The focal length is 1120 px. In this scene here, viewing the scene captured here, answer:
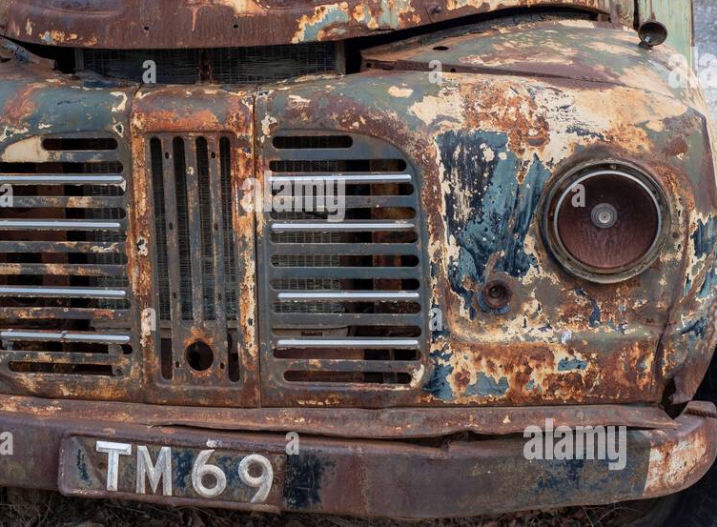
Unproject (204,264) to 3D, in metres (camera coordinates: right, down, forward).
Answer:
(-0.37, 0.00, 2.69)

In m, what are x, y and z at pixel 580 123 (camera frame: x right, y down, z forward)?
(0.51, -0.32, 2.59)

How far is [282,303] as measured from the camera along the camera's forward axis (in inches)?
104

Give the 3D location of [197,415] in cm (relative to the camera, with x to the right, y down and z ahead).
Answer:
(-38, 36, 265)

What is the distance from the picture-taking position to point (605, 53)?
9.41ft

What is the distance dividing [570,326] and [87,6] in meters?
1.53

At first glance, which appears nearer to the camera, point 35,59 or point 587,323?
point 587,323

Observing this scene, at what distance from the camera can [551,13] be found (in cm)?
330

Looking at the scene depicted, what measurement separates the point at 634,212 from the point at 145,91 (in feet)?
3.92

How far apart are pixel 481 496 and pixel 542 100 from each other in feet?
3.04

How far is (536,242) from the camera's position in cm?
260

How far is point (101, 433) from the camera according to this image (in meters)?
2.62

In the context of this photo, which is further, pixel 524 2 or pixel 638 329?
pixel 524 2

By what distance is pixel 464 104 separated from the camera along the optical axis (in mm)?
2619

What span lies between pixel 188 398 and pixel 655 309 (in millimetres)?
1119

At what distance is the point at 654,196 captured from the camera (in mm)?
2556

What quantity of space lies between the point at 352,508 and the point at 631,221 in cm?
92

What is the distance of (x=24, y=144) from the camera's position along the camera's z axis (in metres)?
2.66

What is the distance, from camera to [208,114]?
2593 mm

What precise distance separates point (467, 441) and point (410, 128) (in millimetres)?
738
